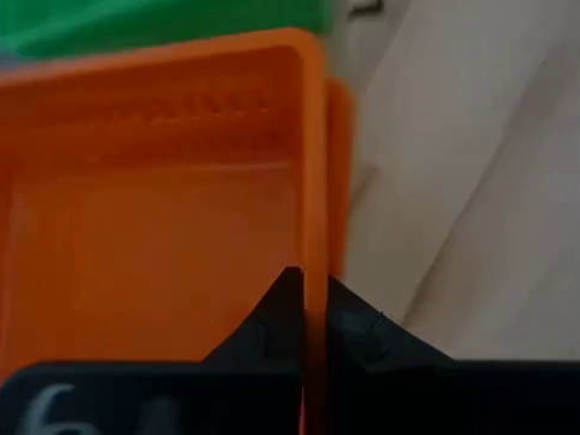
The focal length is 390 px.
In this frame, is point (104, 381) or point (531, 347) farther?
point (531, 347)

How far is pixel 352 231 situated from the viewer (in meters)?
0.329

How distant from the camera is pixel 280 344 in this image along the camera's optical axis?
6.4 cm

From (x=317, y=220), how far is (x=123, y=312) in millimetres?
123

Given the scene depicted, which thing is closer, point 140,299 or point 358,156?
point 140,299

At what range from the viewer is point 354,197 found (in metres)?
0.330

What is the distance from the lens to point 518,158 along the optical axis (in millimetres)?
295

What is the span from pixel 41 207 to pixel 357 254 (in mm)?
229

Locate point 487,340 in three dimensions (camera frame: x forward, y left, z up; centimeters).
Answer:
(29.4, -14.6, -9.1)

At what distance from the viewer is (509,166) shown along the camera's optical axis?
29.7 centimetres

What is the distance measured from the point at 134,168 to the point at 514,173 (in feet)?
0.869

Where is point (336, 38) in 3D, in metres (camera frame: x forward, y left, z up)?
(0.344, -0.040, 0.156)

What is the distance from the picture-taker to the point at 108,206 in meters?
0.177

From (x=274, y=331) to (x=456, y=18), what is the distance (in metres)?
0.331

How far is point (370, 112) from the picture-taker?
331 mm

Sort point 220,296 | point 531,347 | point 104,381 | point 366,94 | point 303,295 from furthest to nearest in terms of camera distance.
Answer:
point 366,94 > point 531,347 > point 220,296 > point 303,295 > point 104,381

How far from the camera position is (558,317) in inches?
11.10

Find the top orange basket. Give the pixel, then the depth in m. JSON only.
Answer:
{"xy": [123, 242], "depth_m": 0.173}
